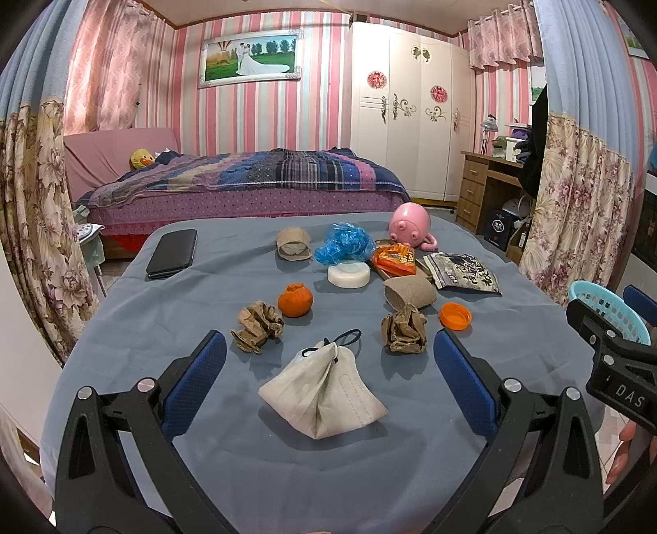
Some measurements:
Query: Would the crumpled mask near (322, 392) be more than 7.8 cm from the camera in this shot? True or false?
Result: true
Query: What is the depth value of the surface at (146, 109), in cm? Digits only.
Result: 192.5
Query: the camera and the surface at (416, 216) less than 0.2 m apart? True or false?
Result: false
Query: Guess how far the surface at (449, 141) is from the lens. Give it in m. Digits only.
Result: 2.466
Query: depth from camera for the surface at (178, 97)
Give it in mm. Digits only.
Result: 2346
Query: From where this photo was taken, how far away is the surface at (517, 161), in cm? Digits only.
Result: 138.2
